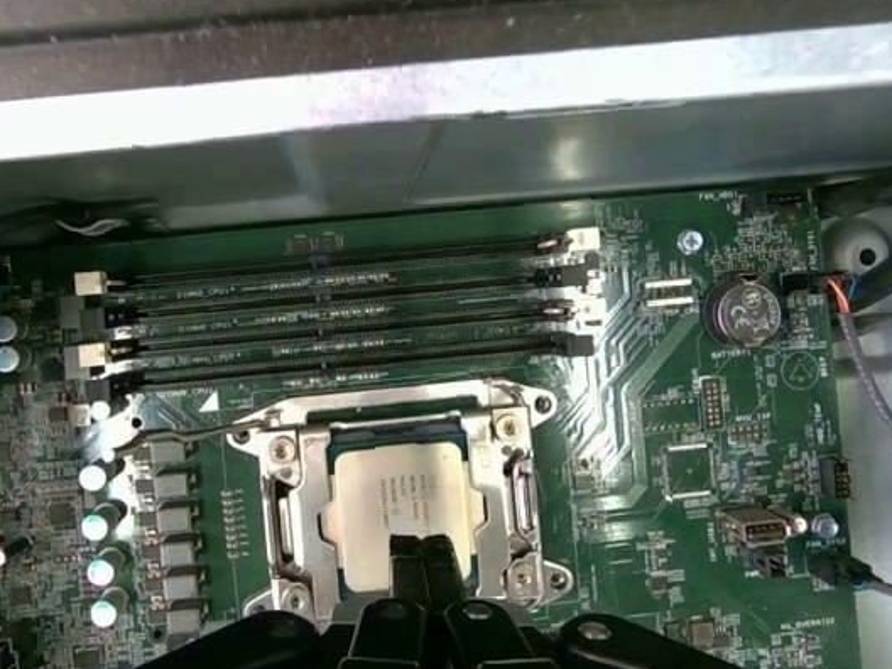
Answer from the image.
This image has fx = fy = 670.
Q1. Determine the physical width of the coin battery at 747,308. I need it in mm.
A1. around 24 mm

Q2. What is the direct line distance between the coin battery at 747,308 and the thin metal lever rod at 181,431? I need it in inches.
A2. around 7.0 in

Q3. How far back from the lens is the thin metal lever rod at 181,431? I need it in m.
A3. around 0.206 m

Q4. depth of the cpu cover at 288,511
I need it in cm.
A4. around 20.0 cm

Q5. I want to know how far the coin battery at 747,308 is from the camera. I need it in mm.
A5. around 206 mm

